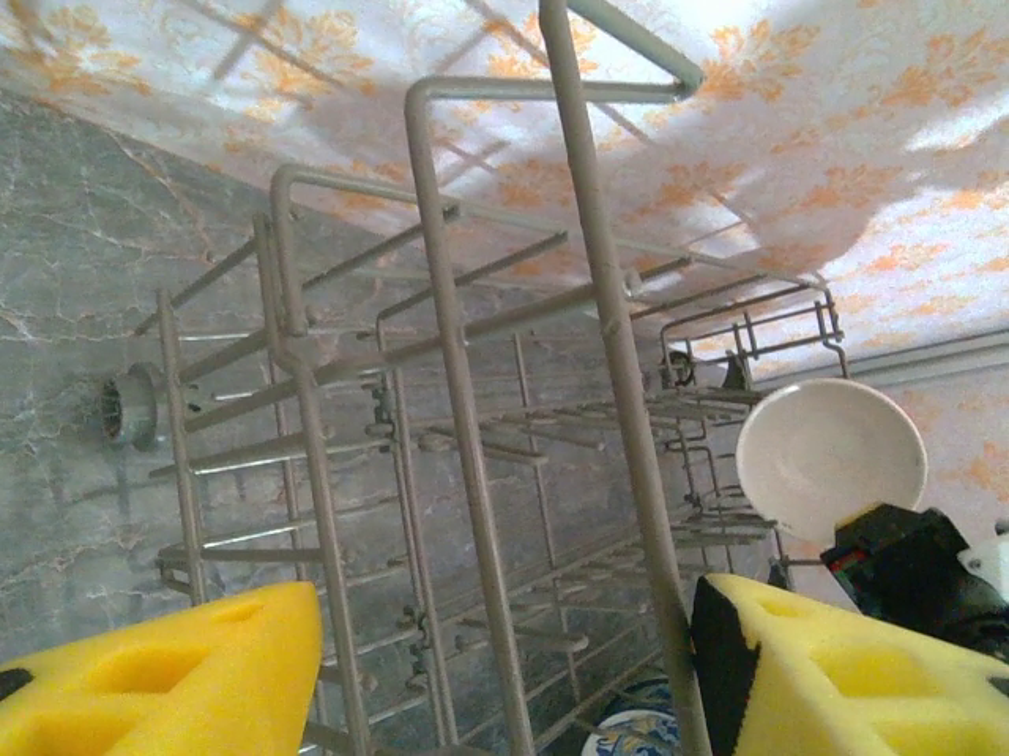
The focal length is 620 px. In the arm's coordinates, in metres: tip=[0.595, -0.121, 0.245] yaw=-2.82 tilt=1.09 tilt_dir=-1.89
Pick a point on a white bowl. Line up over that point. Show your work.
White bowl: pixel (828, 449)
Spot straight below the gripper: (74, 603)
Offset right in the image: about 0.403 m
Offset up in the image: about 0.097 m
Image right, in the arm's axes = (cos(yaw), sin(yaw)) = (cos(-2.82), sin(-2.82)) = (-0.949, -0.316)
Image up, in the arm's axes = (-sin(yaw), cos(yaw)) = (0.316, -0.949)
Move = offset right * image right + offset up * image up = 0.403 * (-0.949, -0.316) + 0.097 * (0.316, -0.949) = (-0.352, -0.219) m
Goal = tip + move = (0.595, -0.121) + (-0.352, -0.219) = (0.243, -0.340) m
Distance to move = sqrt((-0.352)^2 + (-0.219)^2) = 0.415 m
Lined up already (within 0.02 m)? 0.415 >= 0.02, so no
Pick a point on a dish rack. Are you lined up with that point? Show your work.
Dish rack: pixel (569, 618)
Spot straight below the gripper: (74, 603)
Offset right in the image: about 0.307 m
Offset up in the image: about -0.014 m
Image right, in the arm's axes = (cos(yaw), sin(yaw)) = (cos(-2.82), sin(-2.82)) = (-0.949, -0.316)
Image up, in the arm's axes = (-sin(yaw), cos(yaw)) = (0.316, -0.949)
Move = offset right * image right + offset up * image up = 0.307 * (-0.949, -0.316) + (-0.014) * (0.316, -0.949) = (-0.296, -0.084) m
Goal = tip + move = (0.595, -0.121) + (-0.296, -0.084) = (0.299, -0.205) m
Distance to move = sqrt((-0.296)^2 + (-0.084)^2) = 0.308 m
Lined up (within 0.02 m)? 0.308 >= 0.02, so no
